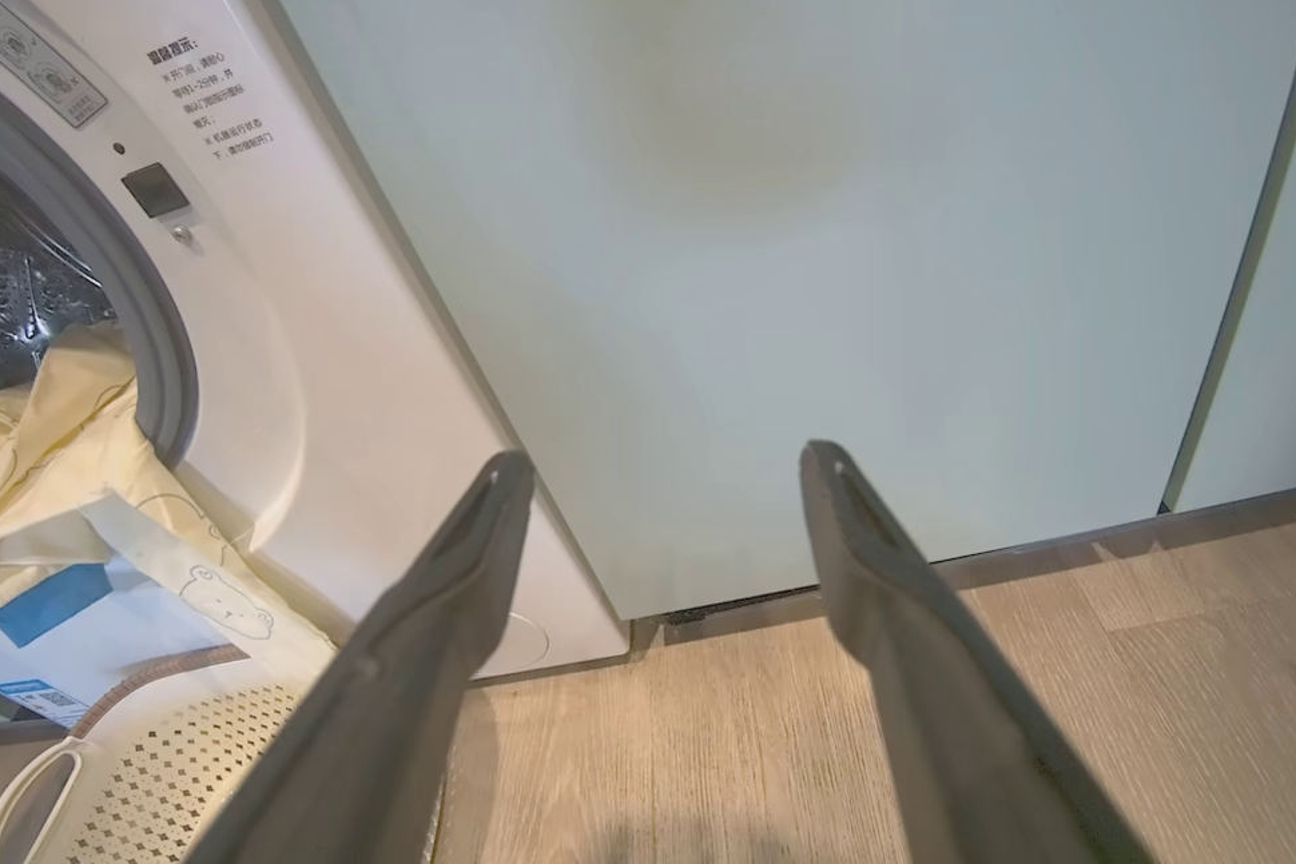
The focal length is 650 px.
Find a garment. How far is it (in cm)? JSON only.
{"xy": [38, 472], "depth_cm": 40.6}
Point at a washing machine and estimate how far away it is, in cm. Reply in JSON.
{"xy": [86, 171], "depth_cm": 29.4}
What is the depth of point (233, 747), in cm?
57.8
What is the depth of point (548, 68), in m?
0.263
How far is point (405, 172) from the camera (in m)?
0.287
